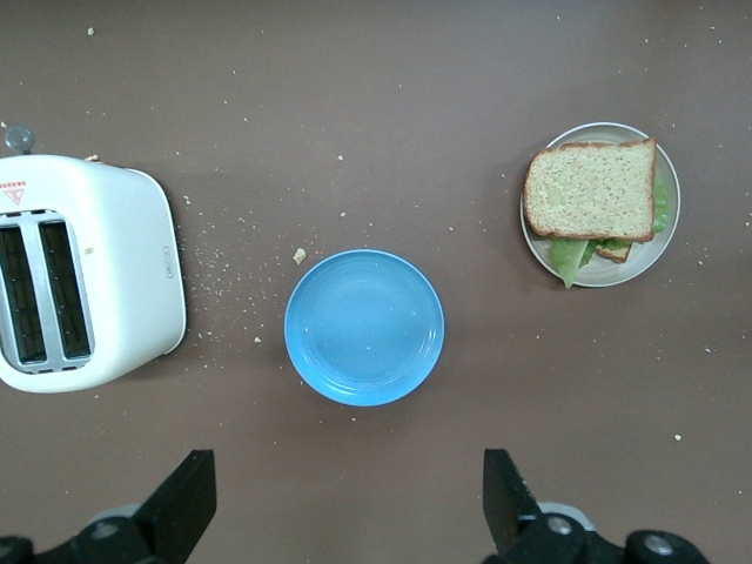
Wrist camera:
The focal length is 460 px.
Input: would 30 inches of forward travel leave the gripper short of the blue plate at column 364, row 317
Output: No
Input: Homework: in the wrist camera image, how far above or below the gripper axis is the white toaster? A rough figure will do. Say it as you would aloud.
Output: Up: one inch
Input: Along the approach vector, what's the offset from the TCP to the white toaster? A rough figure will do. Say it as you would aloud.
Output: Ten inches
